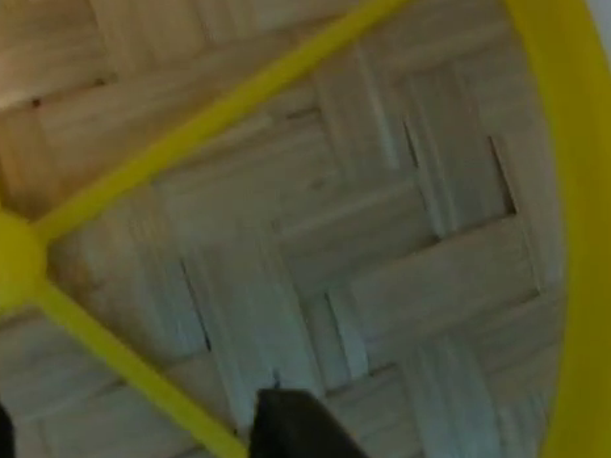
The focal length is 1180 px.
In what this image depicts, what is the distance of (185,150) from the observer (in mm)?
185

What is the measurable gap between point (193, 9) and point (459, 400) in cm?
7.8

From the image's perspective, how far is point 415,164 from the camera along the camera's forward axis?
0.662 ft

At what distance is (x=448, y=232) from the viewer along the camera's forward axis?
0.669 ft

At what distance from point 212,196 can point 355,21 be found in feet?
0.13

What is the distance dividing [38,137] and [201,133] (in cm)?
2.6

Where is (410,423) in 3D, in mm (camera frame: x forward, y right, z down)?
(201, 17, 32)

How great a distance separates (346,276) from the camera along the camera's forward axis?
19.5 cm

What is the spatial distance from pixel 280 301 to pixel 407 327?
0.02 meters

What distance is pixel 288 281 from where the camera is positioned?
19.1 cm

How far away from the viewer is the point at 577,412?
21.4 centimetres

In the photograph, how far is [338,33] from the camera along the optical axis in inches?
7.79

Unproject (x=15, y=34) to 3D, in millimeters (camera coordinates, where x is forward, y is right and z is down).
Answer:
(181, -45, -31)

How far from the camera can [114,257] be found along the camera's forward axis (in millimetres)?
180

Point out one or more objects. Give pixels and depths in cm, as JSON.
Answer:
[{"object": "lid", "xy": [187, 24], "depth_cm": 18.9}]
